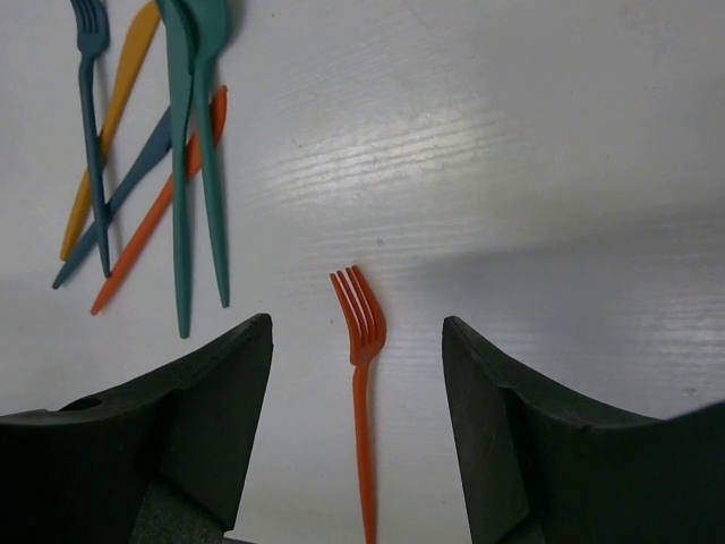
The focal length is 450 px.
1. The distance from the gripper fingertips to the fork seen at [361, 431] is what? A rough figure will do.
Straight-line range from the fingertips to the fork seen at [361, 431]: 109 millimeters.
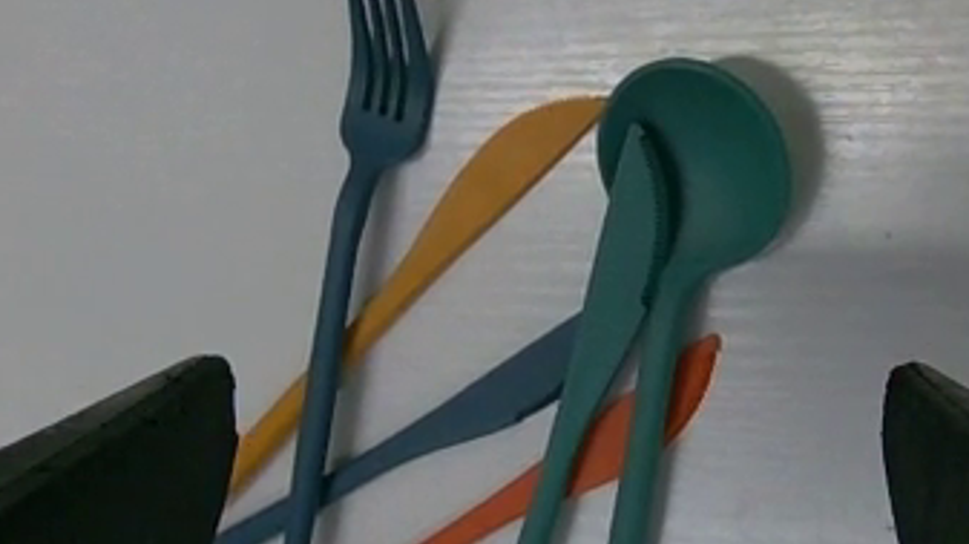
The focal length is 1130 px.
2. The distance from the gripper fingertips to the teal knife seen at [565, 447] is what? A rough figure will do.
Straight-line range from the fingertips to the teal knife seen at [565, 447]: 103 millimeters.
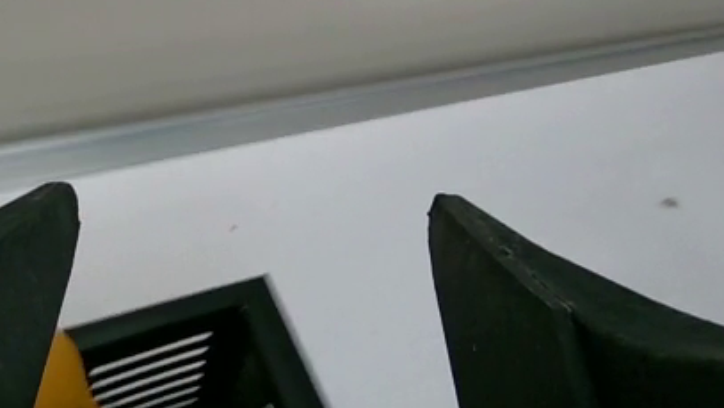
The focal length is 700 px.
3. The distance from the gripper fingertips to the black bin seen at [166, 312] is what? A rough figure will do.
Straight-line range from the fingertips to the black bin seen at [166, 312]: 144 millimeters.
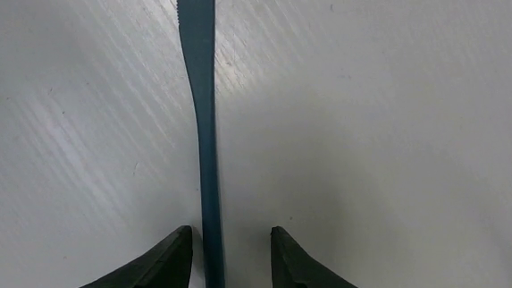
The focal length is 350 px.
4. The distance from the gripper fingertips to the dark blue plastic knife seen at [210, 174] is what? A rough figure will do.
Straight-line range from the fingertips to the dark blue plastic knife seen at [210, 174]: 27 millimeters.
